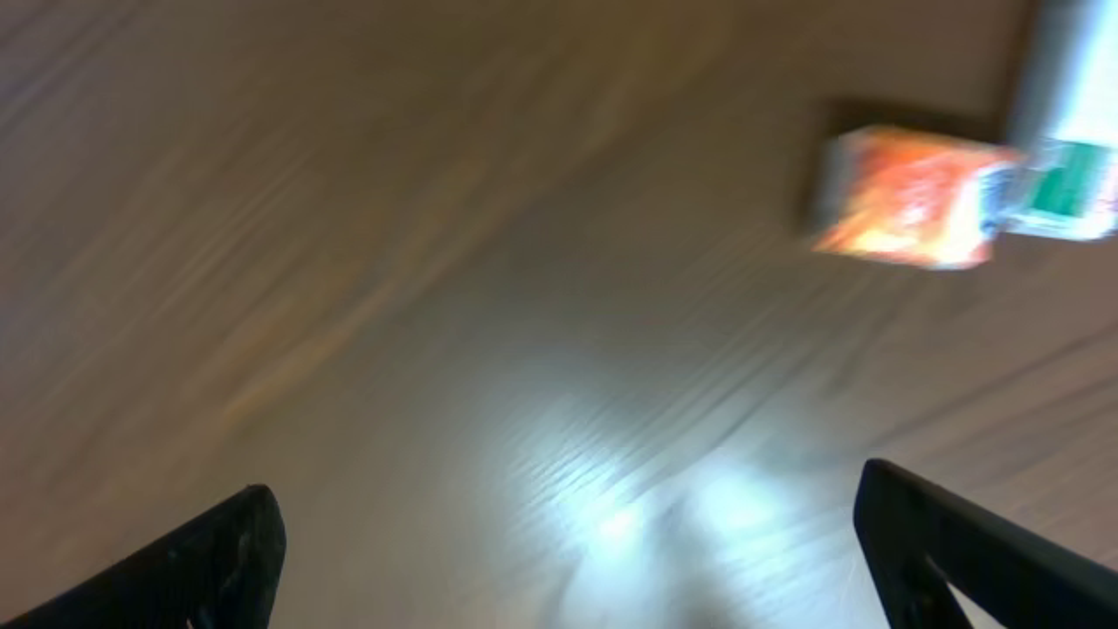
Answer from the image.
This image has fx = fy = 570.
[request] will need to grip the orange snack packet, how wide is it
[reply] The orange snack packet: about 7.4 cm.
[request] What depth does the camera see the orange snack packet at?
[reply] 25.6 cm or so.
